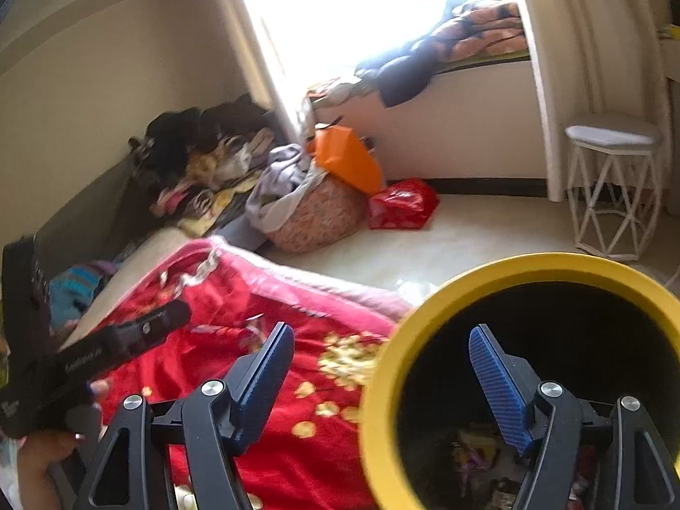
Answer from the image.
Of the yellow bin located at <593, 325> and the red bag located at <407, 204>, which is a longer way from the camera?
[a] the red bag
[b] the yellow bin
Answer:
[a]
